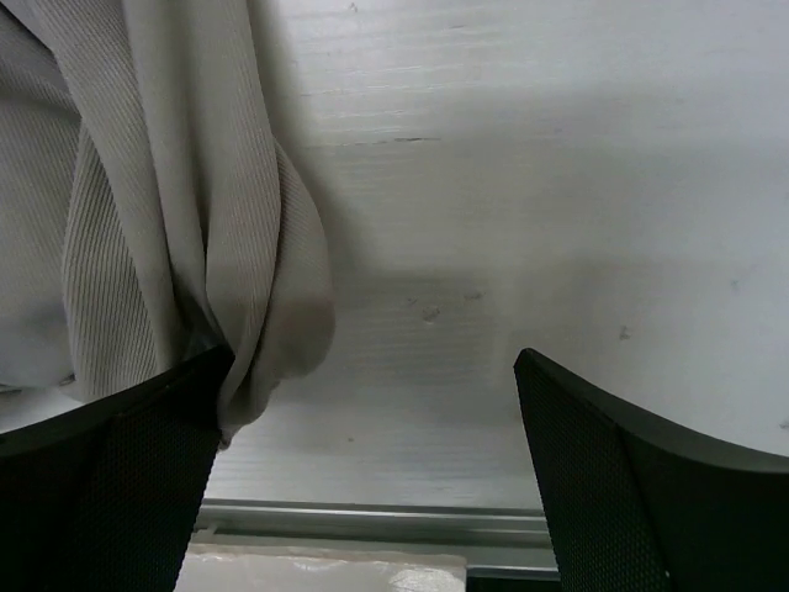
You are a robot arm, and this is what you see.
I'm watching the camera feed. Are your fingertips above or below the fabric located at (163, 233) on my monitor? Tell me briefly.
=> The fingertips appear below the fabric located at (163, 233) in the photo.
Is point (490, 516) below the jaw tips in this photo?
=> Yes.
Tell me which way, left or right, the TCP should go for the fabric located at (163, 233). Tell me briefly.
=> Should be left.
